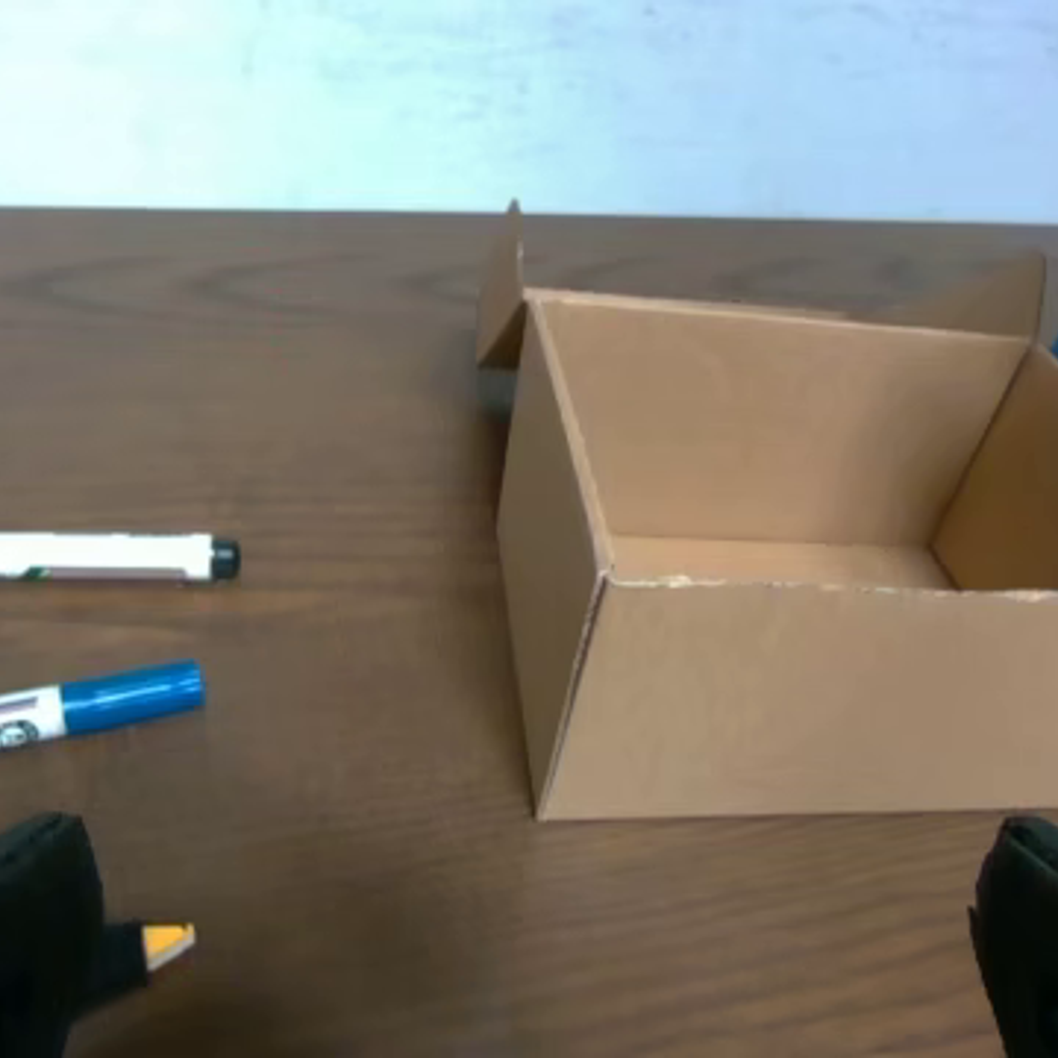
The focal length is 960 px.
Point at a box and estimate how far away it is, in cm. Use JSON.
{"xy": [874, 692], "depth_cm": 25.3}
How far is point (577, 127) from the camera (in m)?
0.61
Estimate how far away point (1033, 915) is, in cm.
8.5
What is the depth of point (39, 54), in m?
0.50
